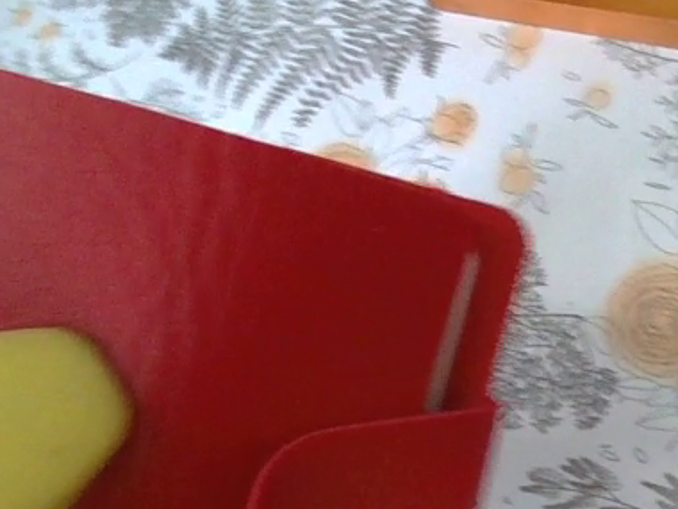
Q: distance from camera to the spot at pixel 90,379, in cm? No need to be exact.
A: Roughly 9 centimeters from the viewpoint.
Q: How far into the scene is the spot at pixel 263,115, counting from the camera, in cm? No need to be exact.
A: 34 centimeters, roughly.
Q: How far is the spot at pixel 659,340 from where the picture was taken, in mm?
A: About 224 millimeters from the camera.
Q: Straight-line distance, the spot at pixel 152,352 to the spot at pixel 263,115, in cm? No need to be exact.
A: It's about 26 centimeters.
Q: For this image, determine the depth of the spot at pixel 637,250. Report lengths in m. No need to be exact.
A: Estimated at 0.24 meters.
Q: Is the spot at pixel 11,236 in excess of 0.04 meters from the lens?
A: yes
